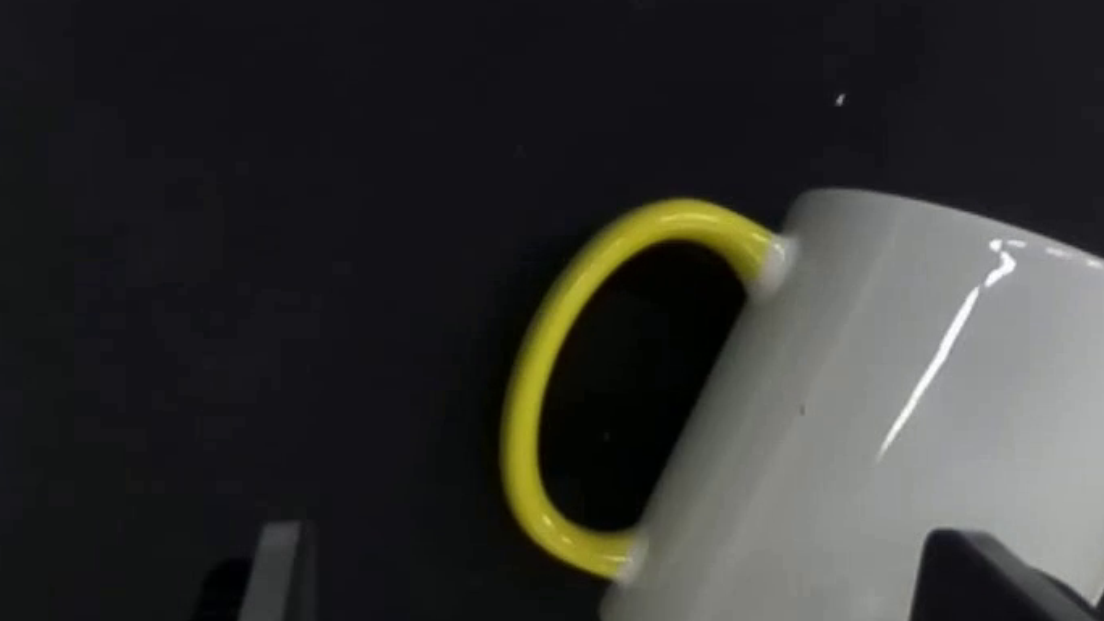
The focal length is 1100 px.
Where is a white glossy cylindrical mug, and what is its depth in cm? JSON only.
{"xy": [959, 383], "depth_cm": 18.4}
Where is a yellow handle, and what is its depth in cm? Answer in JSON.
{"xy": [693, 221], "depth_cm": 21.1}
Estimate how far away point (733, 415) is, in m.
0.213
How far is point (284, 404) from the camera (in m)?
0.212
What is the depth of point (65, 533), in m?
0.204
